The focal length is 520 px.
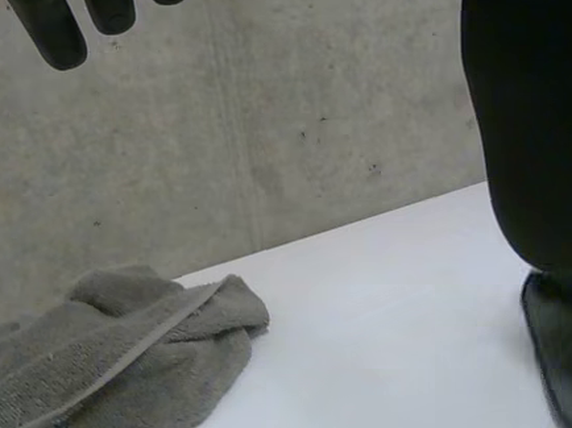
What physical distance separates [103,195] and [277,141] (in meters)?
0.25

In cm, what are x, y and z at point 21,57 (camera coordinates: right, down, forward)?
(-31.2, -18.5, 58.6)

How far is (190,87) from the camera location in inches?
26.60

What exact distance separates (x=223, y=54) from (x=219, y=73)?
0.084 ft

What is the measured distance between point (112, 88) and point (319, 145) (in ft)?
1.00

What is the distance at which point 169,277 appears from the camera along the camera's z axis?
71.0 cm

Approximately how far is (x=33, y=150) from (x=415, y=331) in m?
0.48

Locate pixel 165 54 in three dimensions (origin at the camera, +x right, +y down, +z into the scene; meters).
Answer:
(-0.156, -0.207, 0.654)

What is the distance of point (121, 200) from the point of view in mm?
665

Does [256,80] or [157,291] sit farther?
[256,80]

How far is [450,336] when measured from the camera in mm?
446

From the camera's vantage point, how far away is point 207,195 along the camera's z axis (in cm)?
71.2

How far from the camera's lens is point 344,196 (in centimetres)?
80.5

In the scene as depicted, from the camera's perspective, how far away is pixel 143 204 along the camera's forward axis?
0.68 m

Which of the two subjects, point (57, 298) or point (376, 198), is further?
point (376, 198)

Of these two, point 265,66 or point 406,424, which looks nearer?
point 406,424

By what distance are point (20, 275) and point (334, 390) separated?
43.4 centimetres

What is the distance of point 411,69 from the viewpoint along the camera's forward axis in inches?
32.09

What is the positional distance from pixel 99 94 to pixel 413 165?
0.50 metres

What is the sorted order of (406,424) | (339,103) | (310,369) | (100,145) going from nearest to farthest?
(406,424) → (310,369) → (100,145) → (339,103)

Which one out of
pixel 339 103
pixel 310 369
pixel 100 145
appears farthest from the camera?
pixel 339 103

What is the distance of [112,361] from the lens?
0.37 m

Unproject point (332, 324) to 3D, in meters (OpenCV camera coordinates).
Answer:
(0.044, 0.105, 0.503)
